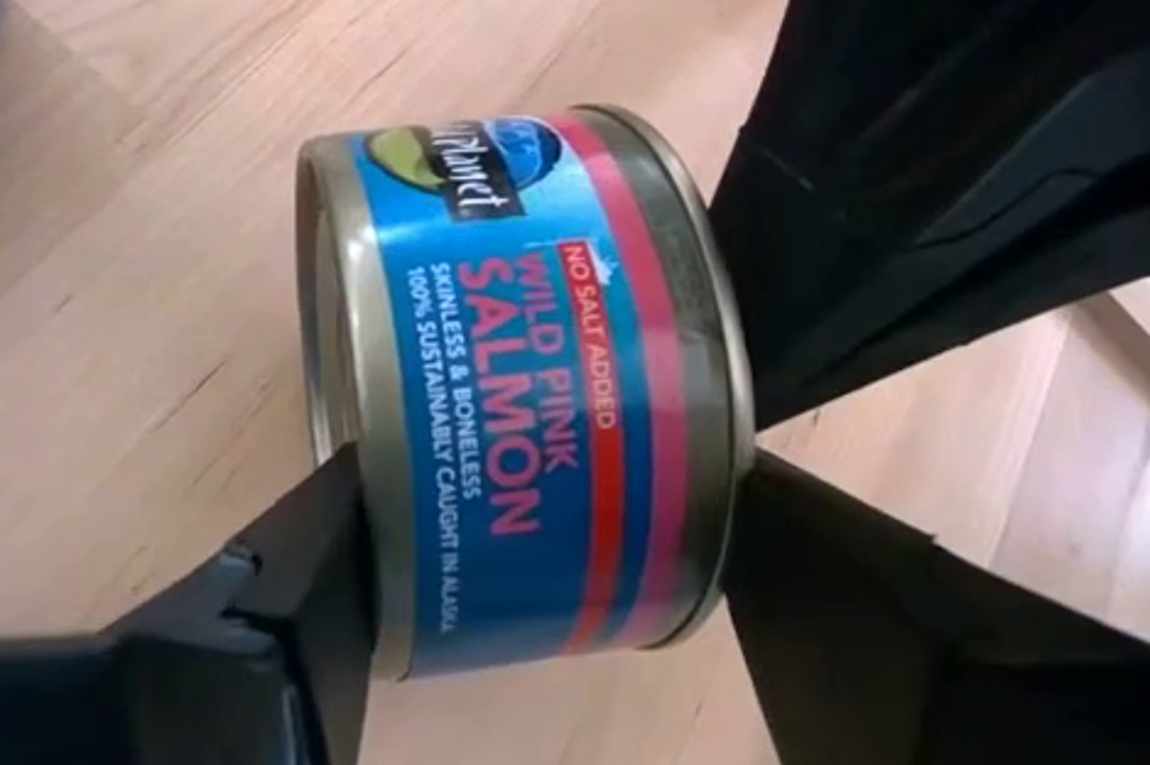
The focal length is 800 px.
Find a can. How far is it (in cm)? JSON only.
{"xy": [528, 364], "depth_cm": 8.9}
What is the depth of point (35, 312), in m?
0.144
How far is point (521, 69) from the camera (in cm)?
19.9
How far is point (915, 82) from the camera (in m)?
0.085
